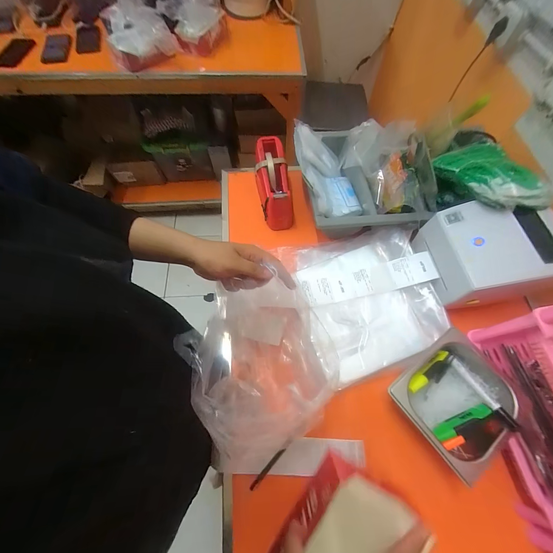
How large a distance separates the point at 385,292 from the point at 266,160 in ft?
1.30

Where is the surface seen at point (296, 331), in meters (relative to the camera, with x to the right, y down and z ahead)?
(0.042, 0.107, 0.507)

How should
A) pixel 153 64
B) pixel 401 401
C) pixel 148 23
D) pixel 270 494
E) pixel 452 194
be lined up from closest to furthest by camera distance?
pixel 401 401, pixel 270 494, pixel 452 194, pixel 148 23, pixel 153 64

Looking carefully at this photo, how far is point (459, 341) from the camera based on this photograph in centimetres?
43.1

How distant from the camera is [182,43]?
2.967 feet

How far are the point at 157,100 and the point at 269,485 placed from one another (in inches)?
58.01

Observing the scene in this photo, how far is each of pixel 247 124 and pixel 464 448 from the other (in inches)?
50.52

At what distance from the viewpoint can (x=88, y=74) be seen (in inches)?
34.58

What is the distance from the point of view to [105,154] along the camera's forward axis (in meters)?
1.46

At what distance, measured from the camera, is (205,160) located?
4.851 ft

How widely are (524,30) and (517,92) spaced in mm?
190

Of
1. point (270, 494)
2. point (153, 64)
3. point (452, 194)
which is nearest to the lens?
point (270, 494)

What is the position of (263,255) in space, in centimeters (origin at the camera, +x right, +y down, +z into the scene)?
(-1.7, -2.8, 35.9)

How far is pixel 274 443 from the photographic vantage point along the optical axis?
0.43 metres

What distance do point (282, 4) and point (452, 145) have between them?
0.86 meters

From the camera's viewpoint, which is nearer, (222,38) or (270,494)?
(270,494)

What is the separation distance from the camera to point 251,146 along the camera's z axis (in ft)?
4.12

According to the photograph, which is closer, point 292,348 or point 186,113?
point 292,348

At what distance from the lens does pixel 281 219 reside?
0.61 metres

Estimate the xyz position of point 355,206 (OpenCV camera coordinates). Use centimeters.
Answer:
(18.3, -15.9, 58.8)

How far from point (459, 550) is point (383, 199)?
64.6 centimetres

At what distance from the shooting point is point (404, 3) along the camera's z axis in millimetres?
1250

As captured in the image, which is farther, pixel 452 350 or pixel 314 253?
pixel 314 253
